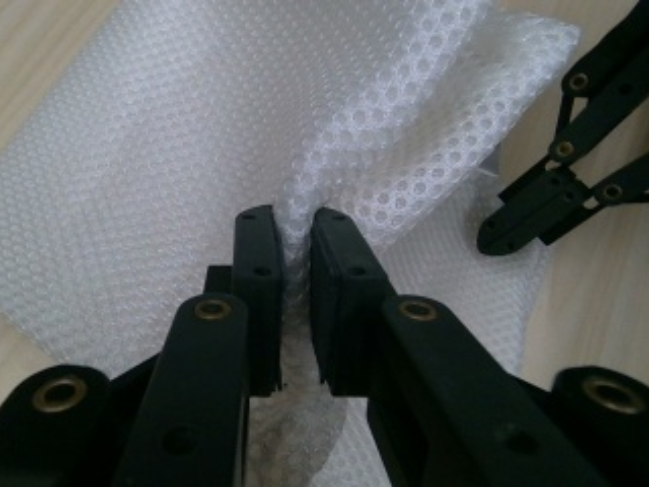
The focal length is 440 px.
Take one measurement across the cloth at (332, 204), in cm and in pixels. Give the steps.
Physical size ≈ 22.0 cm
Edges: (87, 46), (521, 327)
Size in the image = sqrt((521 - 87)^2 + (327 - 46)^2) = 517 px
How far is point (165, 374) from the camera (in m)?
0.060
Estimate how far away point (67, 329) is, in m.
0.157
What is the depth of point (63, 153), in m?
0.181
